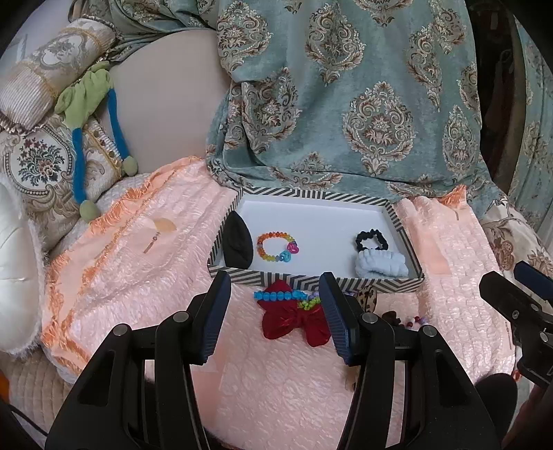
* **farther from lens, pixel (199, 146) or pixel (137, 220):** pixel (199, 146)
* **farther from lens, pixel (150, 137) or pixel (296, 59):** pixel (150, 137)
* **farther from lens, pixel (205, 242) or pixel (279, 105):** pixel (279, 105)
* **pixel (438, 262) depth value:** 33 cm
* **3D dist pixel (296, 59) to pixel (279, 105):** 14 cm
